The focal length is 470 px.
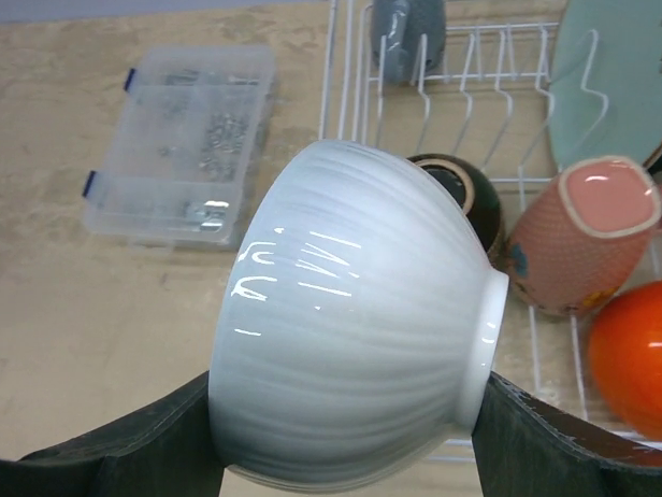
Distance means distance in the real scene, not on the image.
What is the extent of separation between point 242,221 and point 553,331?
0.917 ft

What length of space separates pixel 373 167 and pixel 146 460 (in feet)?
0.293

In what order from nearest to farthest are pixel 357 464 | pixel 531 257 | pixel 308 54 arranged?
pixel 357 464, pixel 531 257, pixel 308 54

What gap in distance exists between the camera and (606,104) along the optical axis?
1.024ft

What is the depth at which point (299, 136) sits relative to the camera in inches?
18.08

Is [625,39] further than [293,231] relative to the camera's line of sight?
Yes

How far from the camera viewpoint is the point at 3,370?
1.374ft

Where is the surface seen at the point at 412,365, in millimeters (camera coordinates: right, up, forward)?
(20, -28, 111)

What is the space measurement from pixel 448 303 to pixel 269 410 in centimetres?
5.1

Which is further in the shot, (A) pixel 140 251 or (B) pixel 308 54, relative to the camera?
(B) pixel 308 54

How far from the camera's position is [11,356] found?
1.388 ft

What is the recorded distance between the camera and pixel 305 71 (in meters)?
0.490

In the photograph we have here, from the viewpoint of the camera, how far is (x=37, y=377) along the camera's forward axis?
0.410 meters

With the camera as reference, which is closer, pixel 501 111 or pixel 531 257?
pixel 531 257

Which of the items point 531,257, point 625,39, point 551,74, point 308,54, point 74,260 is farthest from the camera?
point 308,54

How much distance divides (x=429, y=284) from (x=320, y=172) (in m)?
0.042

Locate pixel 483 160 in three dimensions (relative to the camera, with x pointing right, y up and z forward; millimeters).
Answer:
(137, 78, 412)

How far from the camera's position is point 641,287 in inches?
11.16

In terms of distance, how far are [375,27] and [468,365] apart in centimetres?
34.8

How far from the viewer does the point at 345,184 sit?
0.125m

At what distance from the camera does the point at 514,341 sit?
34.7cm

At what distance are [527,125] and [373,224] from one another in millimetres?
359

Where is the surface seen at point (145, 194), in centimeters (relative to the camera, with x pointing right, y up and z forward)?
(-16.1, 4.7, 41.7)
